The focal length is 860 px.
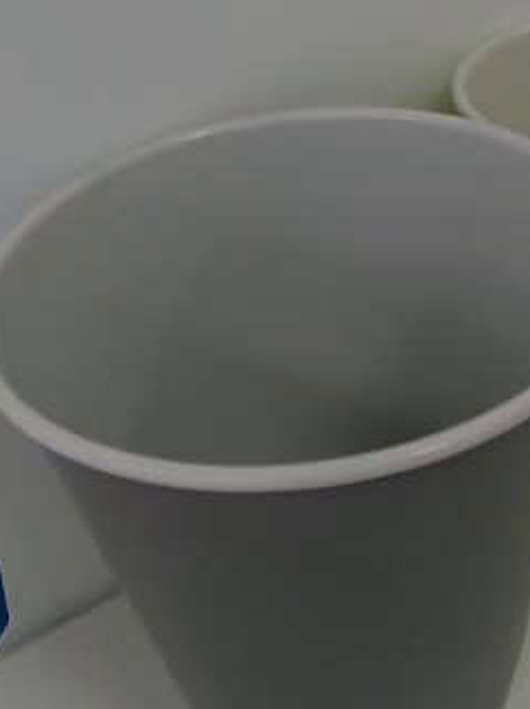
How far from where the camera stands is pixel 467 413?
0.380m

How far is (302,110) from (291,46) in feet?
0.095

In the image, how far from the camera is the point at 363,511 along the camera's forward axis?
0.212 meters

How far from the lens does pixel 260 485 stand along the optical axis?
0.658 ft

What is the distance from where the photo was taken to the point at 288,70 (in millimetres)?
371

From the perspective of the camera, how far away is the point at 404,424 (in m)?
0.412

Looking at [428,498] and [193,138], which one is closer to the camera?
[428,498]

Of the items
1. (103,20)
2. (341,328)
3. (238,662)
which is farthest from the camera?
(341,328)

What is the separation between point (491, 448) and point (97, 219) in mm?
190

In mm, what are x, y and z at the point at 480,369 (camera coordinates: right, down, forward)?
(92, 6, 360)

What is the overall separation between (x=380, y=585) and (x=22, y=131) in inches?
8.29

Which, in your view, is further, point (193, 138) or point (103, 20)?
point (193, 138)

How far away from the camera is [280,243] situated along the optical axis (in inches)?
14.91

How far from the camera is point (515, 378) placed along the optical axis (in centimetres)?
33.9

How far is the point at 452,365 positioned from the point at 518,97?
0.148 m

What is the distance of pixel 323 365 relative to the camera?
1.341 ft

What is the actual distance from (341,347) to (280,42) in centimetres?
13.9

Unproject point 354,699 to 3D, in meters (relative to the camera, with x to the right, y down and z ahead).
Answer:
(0.031, 0.119, 0.297)

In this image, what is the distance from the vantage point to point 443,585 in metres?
0.257

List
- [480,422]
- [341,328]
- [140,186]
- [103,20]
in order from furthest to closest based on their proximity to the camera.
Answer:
[341,328] > [140,186] > [103,20] > [480,422]

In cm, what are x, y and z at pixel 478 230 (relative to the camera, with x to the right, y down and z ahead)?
(8.5, -5.0, 33.5)

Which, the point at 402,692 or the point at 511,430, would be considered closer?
the point at 511,430

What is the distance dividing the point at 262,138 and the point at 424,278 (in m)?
0.090
